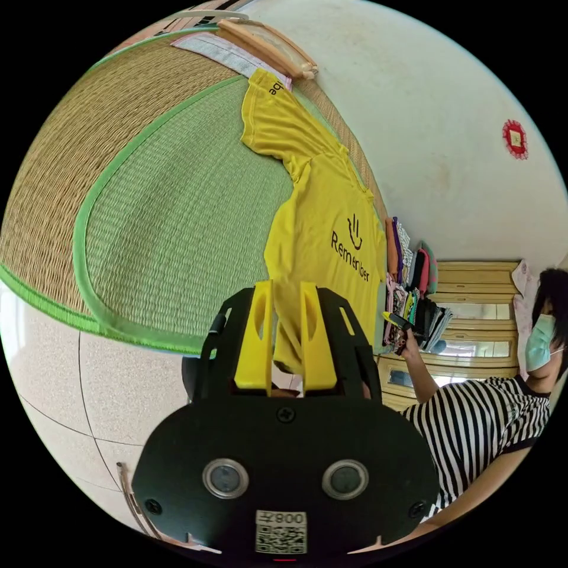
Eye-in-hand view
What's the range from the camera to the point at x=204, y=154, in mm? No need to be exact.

About 217 mm

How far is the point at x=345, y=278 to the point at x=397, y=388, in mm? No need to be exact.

About 2548 mm

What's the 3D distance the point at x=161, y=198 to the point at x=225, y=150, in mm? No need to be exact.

About 170 mm

